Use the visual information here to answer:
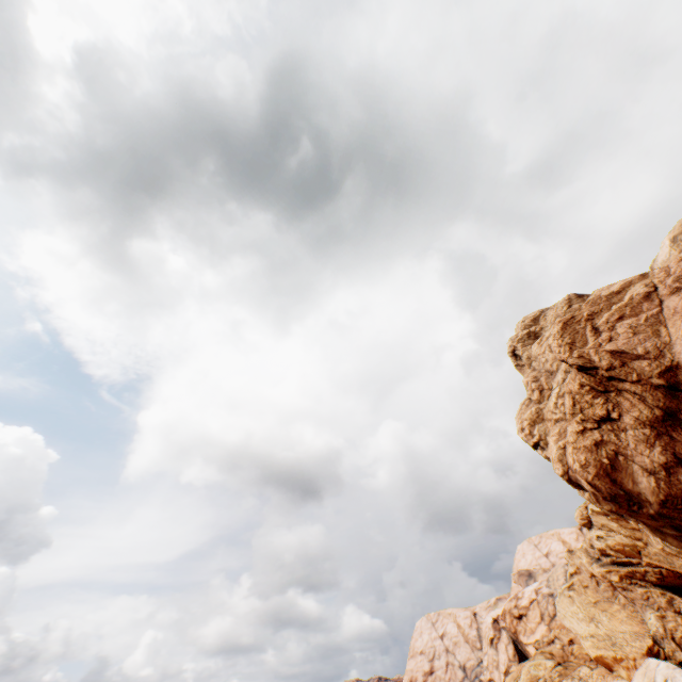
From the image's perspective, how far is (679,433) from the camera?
15484 mm

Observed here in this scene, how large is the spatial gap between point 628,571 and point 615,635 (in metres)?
12.6

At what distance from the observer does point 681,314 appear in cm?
1561

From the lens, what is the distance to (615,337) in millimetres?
17797

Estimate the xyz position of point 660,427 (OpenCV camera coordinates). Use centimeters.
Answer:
(1495, 407, 1598)

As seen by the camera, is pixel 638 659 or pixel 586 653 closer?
pixel 638 659

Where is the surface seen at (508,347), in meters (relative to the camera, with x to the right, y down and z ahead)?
(17.03, 0.70, 34.59)

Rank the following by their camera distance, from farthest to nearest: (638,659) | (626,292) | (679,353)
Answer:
(638,659) → (626,292) → (679,353)

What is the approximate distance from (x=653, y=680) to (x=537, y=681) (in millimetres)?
22040

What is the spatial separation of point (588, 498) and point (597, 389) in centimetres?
973

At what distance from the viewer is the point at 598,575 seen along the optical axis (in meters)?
52.2

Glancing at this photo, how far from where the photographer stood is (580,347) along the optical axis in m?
19.1

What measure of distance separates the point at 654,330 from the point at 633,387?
9.55ft

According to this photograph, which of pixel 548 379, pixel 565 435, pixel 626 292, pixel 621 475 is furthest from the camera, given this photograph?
pixel 548 379

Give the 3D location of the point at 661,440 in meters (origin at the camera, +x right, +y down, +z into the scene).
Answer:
(14.89, 4.63, 15.86)

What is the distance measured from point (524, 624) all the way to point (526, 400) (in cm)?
7866

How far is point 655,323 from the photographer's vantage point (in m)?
16.6

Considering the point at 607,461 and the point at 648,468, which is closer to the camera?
the point at 648,468

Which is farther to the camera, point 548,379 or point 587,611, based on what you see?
point 587,611

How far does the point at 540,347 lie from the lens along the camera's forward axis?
26.5 meters

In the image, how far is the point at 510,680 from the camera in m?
62.9

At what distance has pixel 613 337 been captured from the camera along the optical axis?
1789cm

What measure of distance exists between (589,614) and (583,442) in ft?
196
